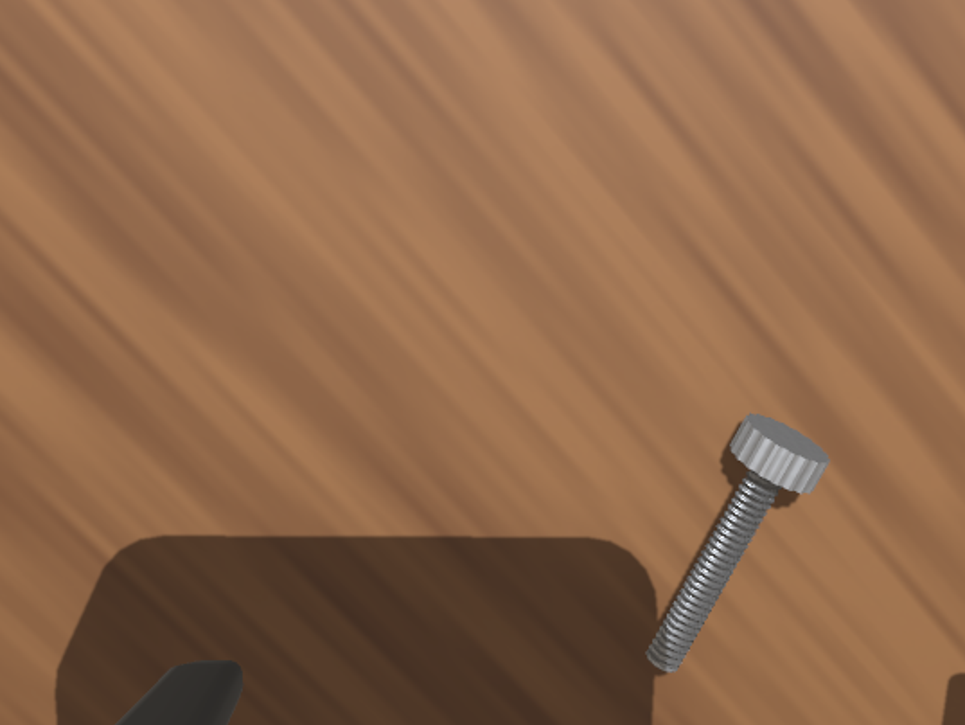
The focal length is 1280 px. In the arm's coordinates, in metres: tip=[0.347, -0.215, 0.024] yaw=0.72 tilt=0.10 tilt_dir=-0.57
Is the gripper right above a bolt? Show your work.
Bolt: at (771, 470)
Spot straight below the gripper: (629, 523)
Gap right in the image ≈ 0.013 m
Gap up in the image ≈ 0.011 m
Image right, in the arm's axes = (cos(yaw), sin(yaw)) = (cos(0.72), sin(0.72)) = (0.752, 0.659)
Image up, in the arm's axes = (-sin(yaw), cos(yaw)) = (-0.659, 0.752)
Move = gap right × image right + gap up × image up = 0.013 × (0.752, 0.659) + 0.011 × (-0.659, 0.752) = (0.003, 0.017) m
New position = tip + move = (0.347, -0.215) + (0.003, 0.017) = (0.350, -0.198) m
Length of the move = √(0.003² + 0.017²) = 0.017 m
Lined up (within 0.02 m)? 0.017 < 0.02, so yes
